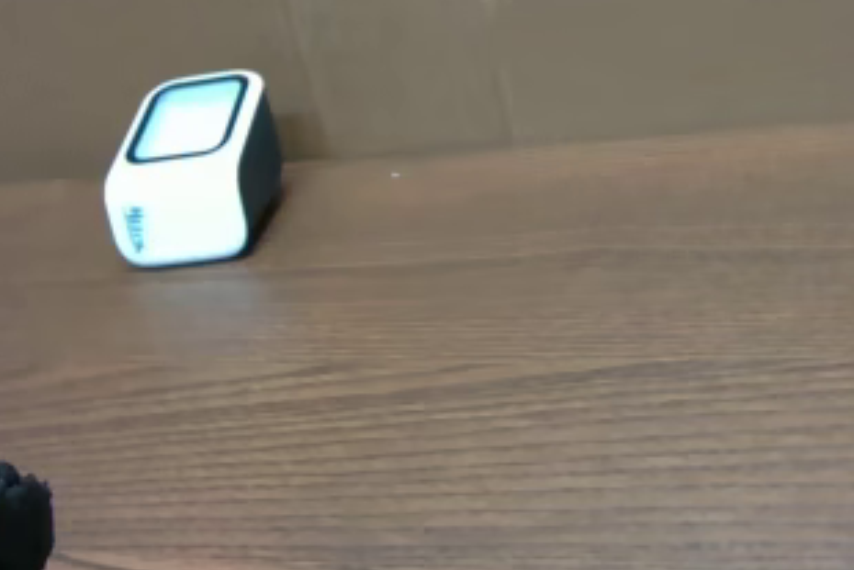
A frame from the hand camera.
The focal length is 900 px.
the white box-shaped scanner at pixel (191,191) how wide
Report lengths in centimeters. Around 11 cm.
